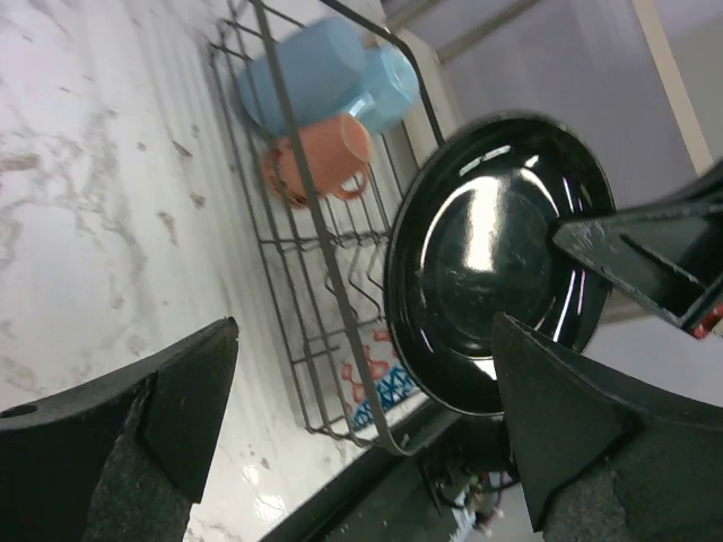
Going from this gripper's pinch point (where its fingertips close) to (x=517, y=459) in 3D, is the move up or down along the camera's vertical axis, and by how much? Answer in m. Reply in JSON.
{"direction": "down", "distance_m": 0.034}

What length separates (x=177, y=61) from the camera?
397mm

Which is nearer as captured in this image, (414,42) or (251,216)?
(251,216)

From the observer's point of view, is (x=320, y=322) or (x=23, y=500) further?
(x=320, y=322)

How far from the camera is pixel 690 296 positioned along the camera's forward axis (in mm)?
232

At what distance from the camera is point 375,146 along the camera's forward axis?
628mm

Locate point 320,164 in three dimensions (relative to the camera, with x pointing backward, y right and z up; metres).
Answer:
(-0.377, -0.041, 0.092)

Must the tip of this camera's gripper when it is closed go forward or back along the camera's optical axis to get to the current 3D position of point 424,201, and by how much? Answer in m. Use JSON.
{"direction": "forward", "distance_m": 0.055}

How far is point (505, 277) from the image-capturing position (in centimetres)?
24.0

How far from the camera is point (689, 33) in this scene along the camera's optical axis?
1.713 feet

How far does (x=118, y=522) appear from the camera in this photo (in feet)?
0.262

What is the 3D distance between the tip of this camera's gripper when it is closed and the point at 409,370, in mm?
63

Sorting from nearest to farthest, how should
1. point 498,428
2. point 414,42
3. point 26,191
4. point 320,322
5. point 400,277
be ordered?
point 400,277 < point 26,191 < point 320,322 < point 498,428 < point 414,42

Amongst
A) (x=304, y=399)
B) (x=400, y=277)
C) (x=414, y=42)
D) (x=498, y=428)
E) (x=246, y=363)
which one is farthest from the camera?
(x=414, y=42)

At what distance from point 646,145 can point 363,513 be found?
634mm

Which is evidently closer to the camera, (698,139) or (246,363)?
(246,363)

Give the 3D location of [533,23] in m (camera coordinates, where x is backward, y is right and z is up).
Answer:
(-0.723, 0.273, 0.412)

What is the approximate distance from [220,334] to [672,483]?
112 mm

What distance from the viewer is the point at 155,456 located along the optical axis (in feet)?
0.304

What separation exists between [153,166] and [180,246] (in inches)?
2.66

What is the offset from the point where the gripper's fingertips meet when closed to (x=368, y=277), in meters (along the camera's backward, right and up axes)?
(-0.375, 0.003, 0.013)

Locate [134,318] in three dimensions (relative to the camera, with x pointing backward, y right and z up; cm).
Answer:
(-30.4, -16.1, -3.2)

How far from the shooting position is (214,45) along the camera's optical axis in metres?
0.433

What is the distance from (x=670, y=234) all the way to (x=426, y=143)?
419mm

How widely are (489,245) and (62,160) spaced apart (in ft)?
0.935

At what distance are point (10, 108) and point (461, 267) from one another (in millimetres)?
300

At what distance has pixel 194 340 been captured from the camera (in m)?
0.119
